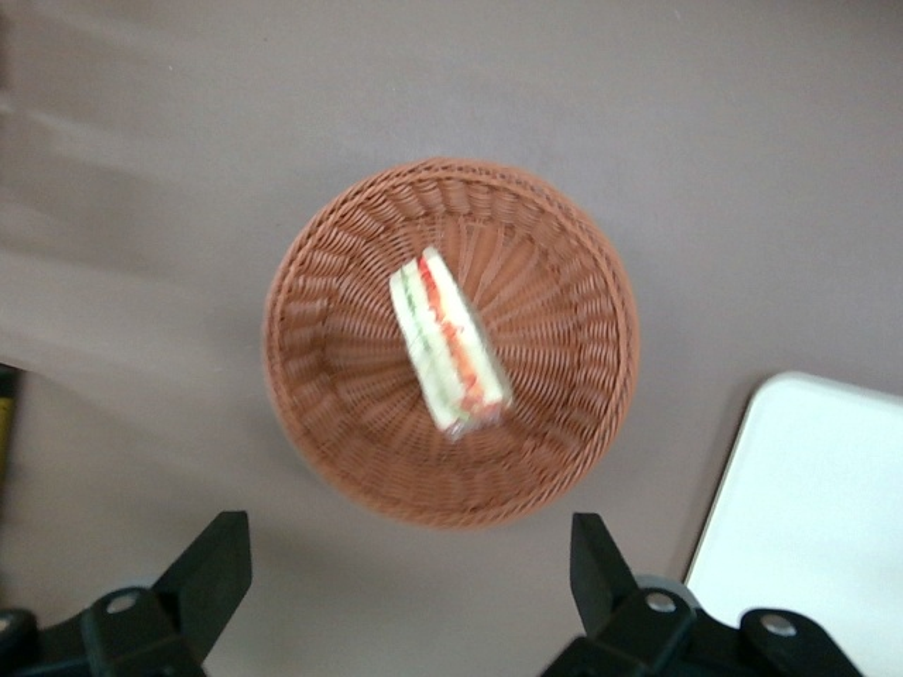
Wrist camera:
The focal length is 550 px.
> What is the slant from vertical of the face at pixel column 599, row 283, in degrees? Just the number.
26
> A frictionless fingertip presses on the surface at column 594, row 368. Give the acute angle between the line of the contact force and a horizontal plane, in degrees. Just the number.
28
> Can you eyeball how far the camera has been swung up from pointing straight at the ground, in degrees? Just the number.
8
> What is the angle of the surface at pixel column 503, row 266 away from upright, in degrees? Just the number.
89
